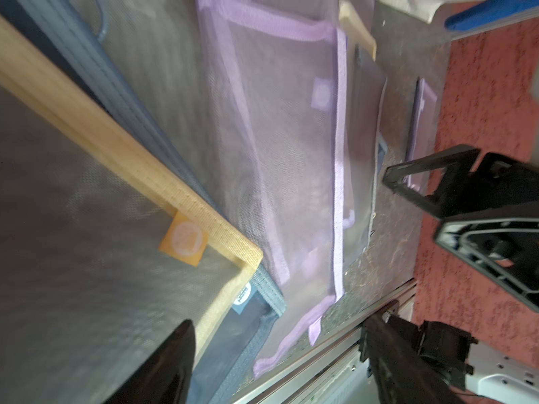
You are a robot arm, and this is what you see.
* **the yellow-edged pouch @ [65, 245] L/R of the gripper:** left
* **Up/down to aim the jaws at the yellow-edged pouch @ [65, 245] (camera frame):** up
